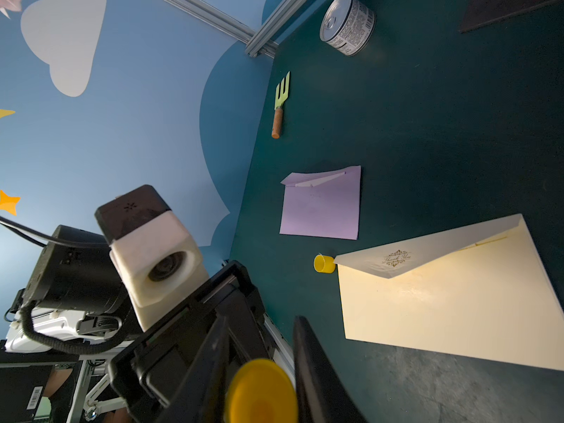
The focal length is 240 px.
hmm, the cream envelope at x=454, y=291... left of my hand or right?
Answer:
Right, that's it.
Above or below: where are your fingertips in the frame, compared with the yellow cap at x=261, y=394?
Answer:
The fingertips appear above the yellow cap at x=261, y=394 in the frame.
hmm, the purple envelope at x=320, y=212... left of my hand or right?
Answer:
Right, that's it.
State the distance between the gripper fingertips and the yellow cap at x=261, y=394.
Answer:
I estimate 0.023 m.
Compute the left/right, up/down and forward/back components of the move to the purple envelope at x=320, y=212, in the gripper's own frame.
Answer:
Go 0.117 m to the right, 0.130 m down and 0.322 m forward.
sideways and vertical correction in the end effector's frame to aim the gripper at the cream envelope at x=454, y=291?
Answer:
In the tool frame, pointing the fingers straight at the cream envelope at x=454, y=291 calls for a shift of 0.198 m to the right and 0.099 m down.
